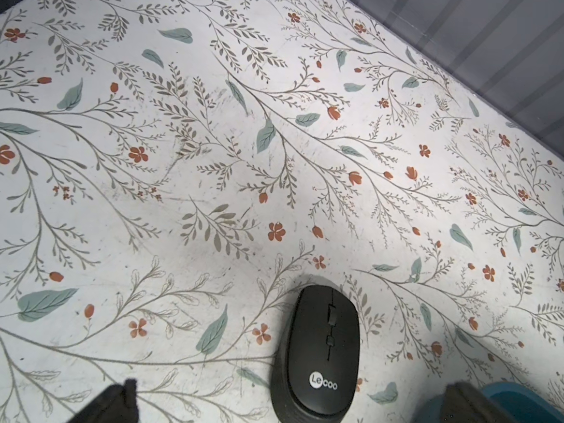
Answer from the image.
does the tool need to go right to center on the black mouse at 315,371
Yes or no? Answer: yes
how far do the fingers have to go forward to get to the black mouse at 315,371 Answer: 90 millimeters
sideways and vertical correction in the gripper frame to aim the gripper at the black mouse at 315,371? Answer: 21 millimeters right, 101 millimeters down
